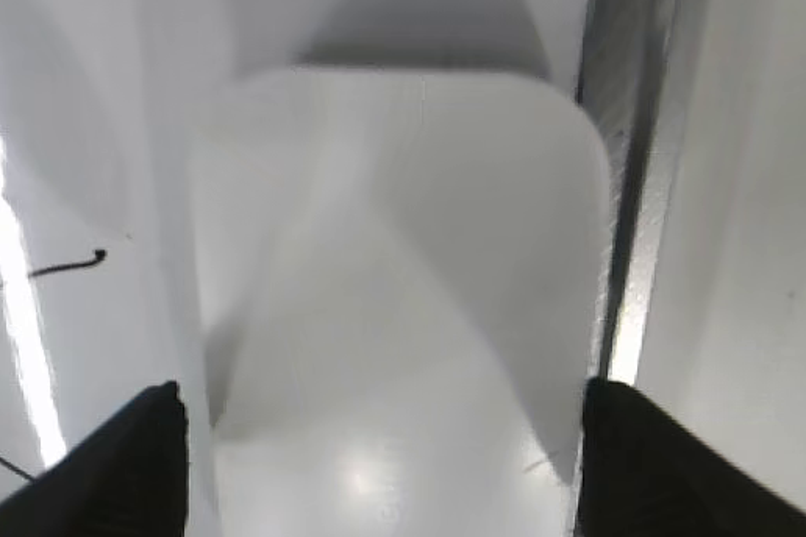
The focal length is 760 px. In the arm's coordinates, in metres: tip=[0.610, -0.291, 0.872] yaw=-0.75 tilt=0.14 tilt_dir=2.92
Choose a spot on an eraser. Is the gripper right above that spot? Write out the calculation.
Eraser: pixel (400, 330)
Where the gripper would land: (386, 395)
Error right in the picture: about 0.002 m
Error up in the picture: about 0.013 m
Picture right, in the arm's axes = (cos(yaw), sin(yaw)) = (cos(-0.75), sin(-0.75)) = (0.732, -0.682)
Picture up, in the arm's axes = (-sin(yaw), cos(yaw)) = (0.682, 0.732)
Move = error right * picture right + error up * picture up = 0.002 * (0.732, -0.682) + 0.013 * (0.682, 0.732) = (0.010, 0.008) m
Target = tip + move = (0.610, -0.291) + (0.010, 0.008) = (0.620, -0.283) m
Length of the move = sqrt(0.010^2 + 0.008^2) = 0.013 m
Lined up (within 0.02 m)? 0.013 < 0.02, so yes
